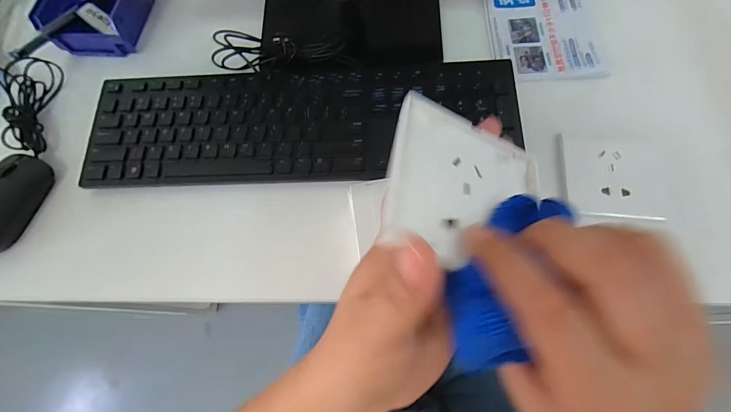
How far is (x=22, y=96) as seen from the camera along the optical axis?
38.7 centimetres

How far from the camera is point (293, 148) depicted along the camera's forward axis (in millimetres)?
338

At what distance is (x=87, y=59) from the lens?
41.5 centimetres

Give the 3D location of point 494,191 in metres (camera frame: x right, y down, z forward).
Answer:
(0.069, -0.008, 0.184)

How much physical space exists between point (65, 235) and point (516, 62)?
518mm

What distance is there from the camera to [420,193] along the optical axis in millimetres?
162

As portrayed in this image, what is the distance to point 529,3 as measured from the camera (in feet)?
1.30

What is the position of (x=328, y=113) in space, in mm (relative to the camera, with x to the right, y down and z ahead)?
(-38, -93, 346)

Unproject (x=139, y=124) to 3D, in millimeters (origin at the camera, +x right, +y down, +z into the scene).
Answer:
(-233, -84, 353)

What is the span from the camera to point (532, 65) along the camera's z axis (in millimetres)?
370

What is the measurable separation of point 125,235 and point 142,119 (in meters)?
0.16

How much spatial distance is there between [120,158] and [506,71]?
0.40 meters

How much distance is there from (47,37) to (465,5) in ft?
1.57

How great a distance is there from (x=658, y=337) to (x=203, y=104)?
0.39 metres

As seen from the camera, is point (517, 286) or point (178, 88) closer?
point (517, 286)

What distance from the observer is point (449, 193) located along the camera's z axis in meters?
0.17

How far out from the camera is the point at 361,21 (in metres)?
0.40

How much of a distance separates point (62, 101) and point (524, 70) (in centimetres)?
52.3

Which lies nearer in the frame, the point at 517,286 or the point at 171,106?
the point at 517,286

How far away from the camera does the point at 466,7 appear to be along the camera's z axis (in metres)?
0.40

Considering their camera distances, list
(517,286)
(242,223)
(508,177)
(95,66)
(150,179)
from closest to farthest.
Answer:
1. (517,286)
2. (508,177)
3. (150,179)
4. (95,66)
5. (242,223)

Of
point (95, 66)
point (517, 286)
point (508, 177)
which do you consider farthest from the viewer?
point (95, 66)

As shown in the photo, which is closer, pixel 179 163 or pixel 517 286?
pixel 517 286
